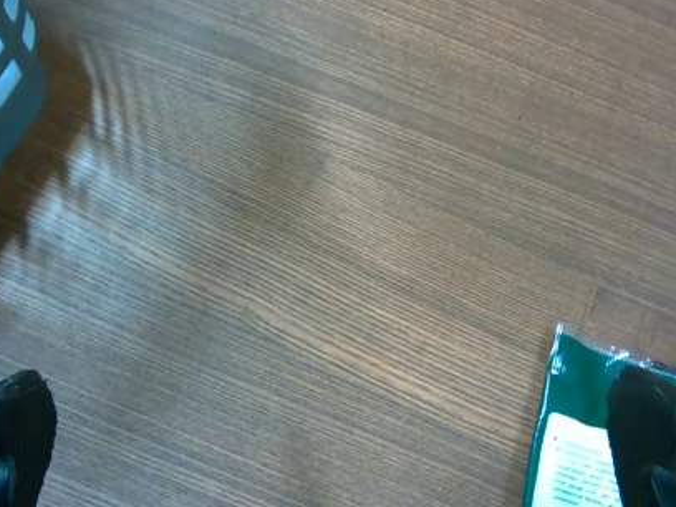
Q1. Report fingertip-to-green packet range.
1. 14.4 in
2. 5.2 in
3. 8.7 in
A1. 3.

